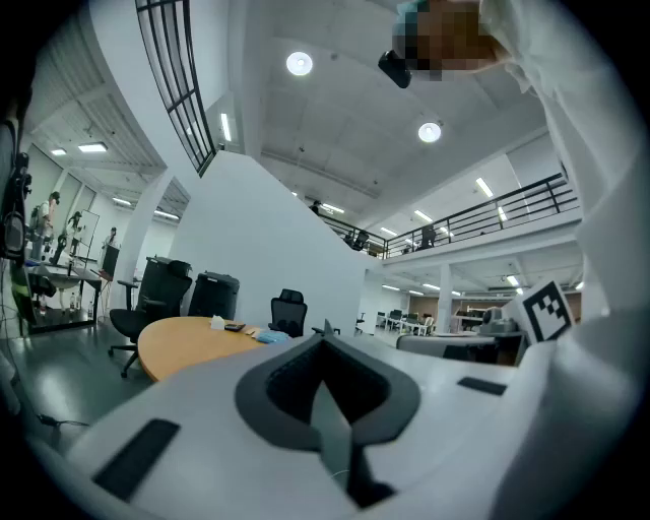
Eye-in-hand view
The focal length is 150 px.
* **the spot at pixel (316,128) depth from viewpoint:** 4.05 m
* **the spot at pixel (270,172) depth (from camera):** 6.09 m
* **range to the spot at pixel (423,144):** 3.56 m
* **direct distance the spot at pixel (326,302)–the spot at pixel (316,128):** 5.20 m
